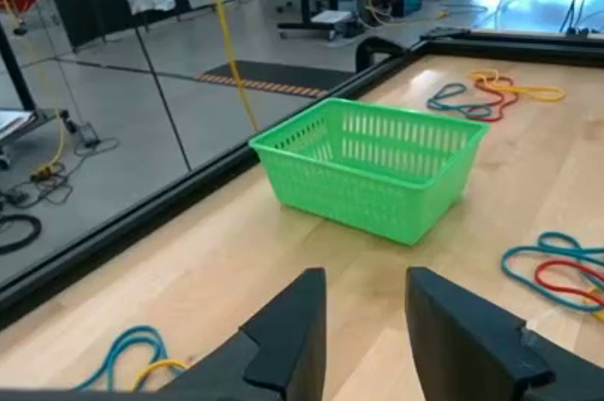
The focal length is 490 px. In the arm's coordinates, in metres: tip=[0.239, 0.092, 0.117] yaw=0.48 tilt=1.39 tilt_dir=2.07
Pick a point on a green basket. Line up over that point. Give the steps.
Green basket: at (391, 162)
Where the gripper would land: below the image
Gap right in the image: about 0.041 m
Gap up in the image: about 0.304 m
Image right, in the arm's axes = (cos(yaw), sin(yaw)) = (cos(0.48), sin(0.48)) = (0.887, 0.462)
Image up, in the arm's axes = (-sin(yaw), cos(yaw)) = (-0.462, 0.887)
Move = gap right * image right + gap up * image up = 0.041 * (0.887, 0.462) + 0.304 * (-0.462, 0.887) = (-0.104, 0.289) m
New position = tip + move = (0.239, 0.092) + (-0.104, 0.289) = (0.135, 0.381) m
Distance to move = sqrt((-0.104)^2 + 0.289^2) = 0.307 m
Lined up before the move (within 0.02 m)? 0.307 >= 0.02, so no
